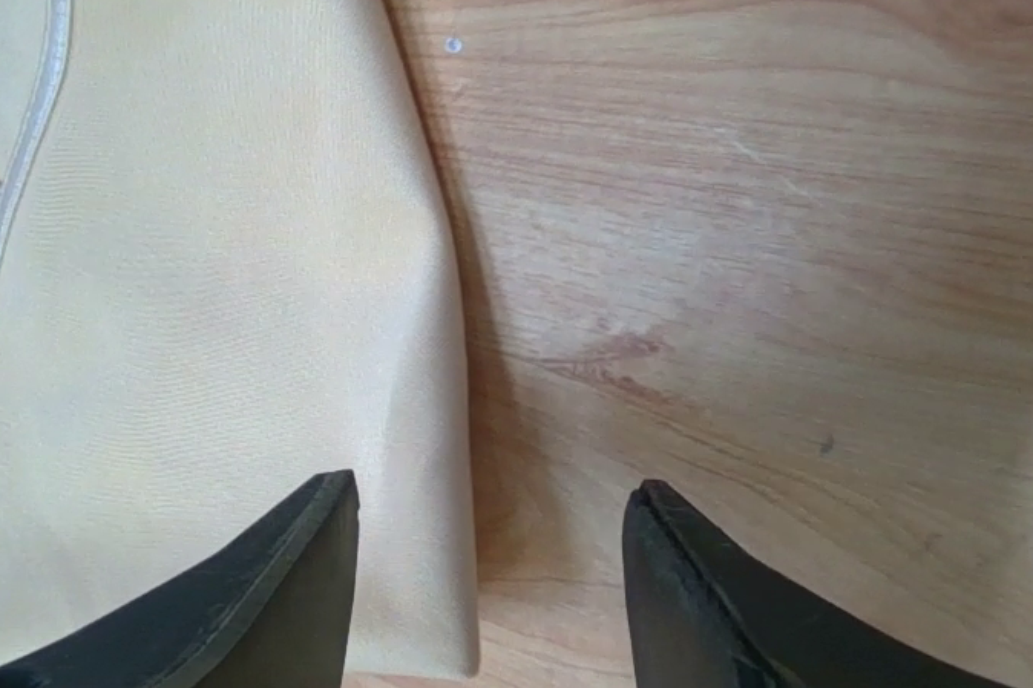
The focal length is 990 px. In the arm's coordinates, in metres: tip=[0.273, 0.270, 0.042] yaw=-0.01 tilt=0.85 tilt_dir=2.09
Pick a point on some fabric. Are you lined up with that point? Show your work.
Fabric: at (20, 74)
Where the gripper would land, going straight down: (568, 462)
Offset right in the picture ≈ -0.138 m
Offset up in the picture ≈ 0.077 m
Picture right, in the arm's axes = (cos(yaw), sin(yaw)) = (cos(-0.01), sin(-0.01)) = (1.000, -0.010)
Picture up, in the arm's axes = (-sin(yaw), cos(yaw)) = (0.010, 1.000)
Move = offset right × picture right + offset up × picture up = -0.138 × (1.000, -0.010) + 0.077 × (0.010, 1.000) = (-0.137, 0.078) m
Goal = tip + move = (0.273, 0.270) + (-0.137, 0.078) = (0.136, 0.348) m
Distance to move = √((-0.137)² + 0.078²) = 0.158 m
Lined up (within 0.02 m)? 0.158 ≥ 0.02, so no
